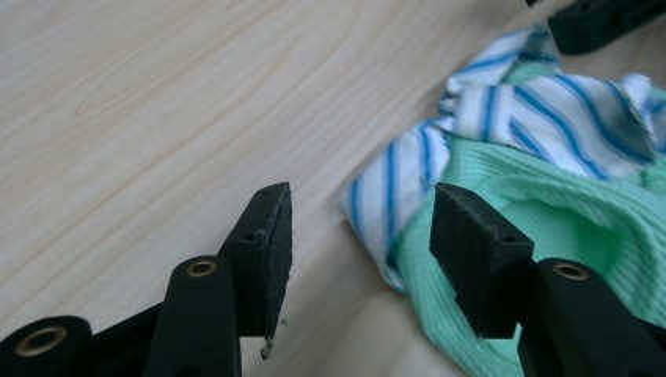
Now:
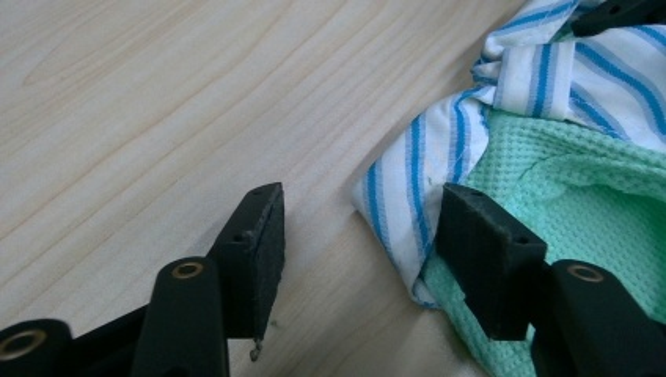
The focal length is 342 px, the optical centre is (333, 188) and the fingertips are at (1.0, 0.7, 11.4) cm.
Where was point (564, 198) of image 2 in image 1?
[507, 210]
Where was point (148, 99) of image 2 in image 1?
[174, 127]
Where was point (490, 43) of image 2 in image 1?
[452, 83]
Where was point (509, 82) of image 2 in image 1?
[464, 114]
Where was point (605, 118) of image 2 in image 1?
[535, 144]
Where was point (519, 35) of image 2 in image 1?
[474, 77]
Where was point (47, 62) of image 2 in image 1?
[94, 96]
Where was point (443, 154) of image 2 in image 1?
[413, 170]
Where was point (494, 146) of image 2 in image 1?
[453, 165]
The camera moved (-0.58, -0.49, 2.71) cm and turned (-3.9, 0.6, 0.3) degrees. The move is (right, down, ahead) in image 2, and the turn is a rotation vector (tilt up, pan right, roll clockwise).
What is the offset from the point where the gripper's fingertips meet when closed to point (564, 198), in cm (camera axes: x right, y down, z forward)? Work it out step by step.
Match in image 1: (507, 210)
Lens distortion: small
With the camera's turn undone = (507, 210) rotated by (3.9, -0.6, -0.3) degrees = (502, 186)
Parallax in x = 502 − 564 = -62 px
Pixels from centre = 502 − 333 = 169 px
Depth = (focal length × move right − pixels from centre × move ahead) / parallax = (342 × (-0.58) − 169 × 2.71) / (-62) = (-198.36 − 457.99) / (-62) = -656.35 / (-62) = 10.6 cm
Right of the camera = (x − centre x) × depth / focal length = (564 − 333) × 10.6 / 342 = 7.2 cm
Down from the camera = (y − centre y) × depth / focal length = (198 − 188) × 10.6 / 342 = 0.3 cm
From the fingertips = (right, down, depth) − fingertips = (7.2, 0.3, 10.6) − (1.0, 0.7, 11.4) = (6.2, -0.4, -0.8) cm
Between the fingers? no
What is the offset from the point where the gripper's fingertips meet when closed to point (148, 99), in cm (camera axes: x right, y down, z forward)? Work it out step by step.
Match in image 1: (174, 127)
Lens distortion: small
With the camera's turn undone = (174, 127) rotated by (3.9, -0.6, -0.3) degrees = (167, 103)
Parallax in x = 167 − 148 = 19 px
Pixels from centre = 167 − 333 = -166 px
Depth = (focal length × move right − pixels from centre × move ahead) / parallax = (342 × (-0.58) − (-166) × 2.71) / 19 = (-198.36 − (-449.86)) / 19 = 251.5 / 19 = 13.2 cm
Right of the camera = (x − centre x) × depth / focal length = (148 − 333) × 13.2 / 342 = -7.1 cm
Down from the camera = (y − centre y) × depth / focal length = (99 − 188) × 13.2 / 342 = -3.4 cm
From the fingertips = (right, down, depth) − fingertips = (-7.1, -3.4, 13.2) − (1.0, 0.7, 11.4) = (-8.1, -4.1, 1.8) cm
Between the fingers? no
